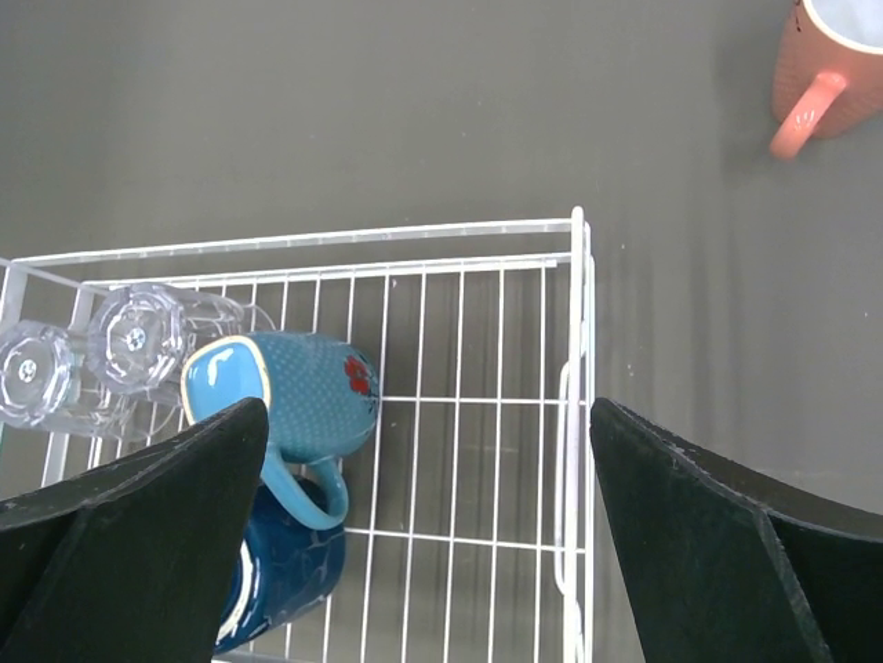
What is the depth gap between the gripper fingertips and the salmon-pink mug @ x=829, y=61, along the approach direction only, in cm? A rough figure will do.
Answer:
20 cm
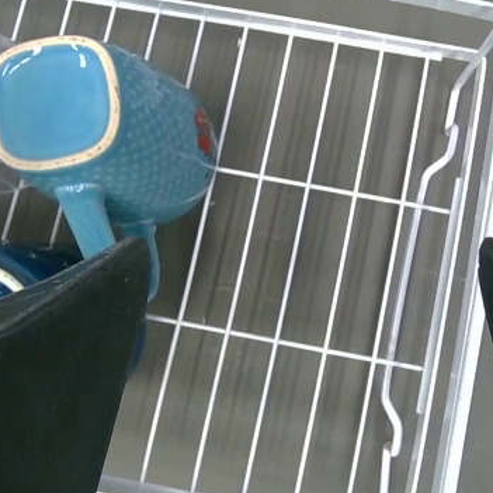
What is the depth gap between the gripper fingertips and the light blue mug @ x=103, y=135, along the approach direction only, in cm? A rough figure will do.
Answer:
6 cm
